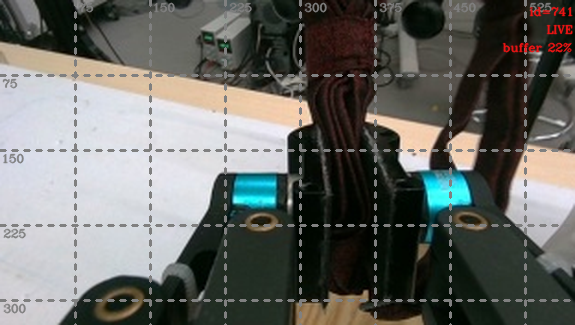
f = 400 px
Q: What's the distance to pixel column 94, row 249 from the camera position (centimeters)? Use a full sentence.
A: The camera is separated from pixel column 94, row 249 by 29.3 cm.
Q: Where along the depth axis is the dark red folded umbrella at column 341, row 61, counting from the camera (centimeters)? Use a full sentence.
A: Measured from the camera, the dark red folded umbrella at column 341, row 61 is 8.6 cm away.
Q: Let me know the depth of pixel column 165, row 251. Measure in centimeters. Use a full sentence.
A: The estimated depth of pixel column 165, row 251 from the camera is 28.7 cm.
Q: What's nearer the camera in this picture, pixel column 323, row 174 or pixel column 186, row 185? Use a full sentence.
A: The nearer to the camera, of pixel column 323, row 174 and pixel column 186, row 185, is pixel column 323, row 174.
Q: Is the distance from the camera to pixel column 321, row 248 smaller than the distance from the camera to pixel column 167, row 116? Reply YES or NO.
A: YES
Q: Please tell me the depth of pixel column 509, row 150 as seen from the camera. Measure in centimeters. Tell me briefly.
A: Pixel column 509, row 150 is at a depth of 9.3 cm.
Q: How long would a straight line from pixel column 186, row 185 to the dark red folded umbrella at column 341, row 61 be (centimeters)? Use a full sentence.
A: Pixel column 186, row 185 and the dark red folded umbrella at column 341, row 61 sit about 26.7 cm from each other.
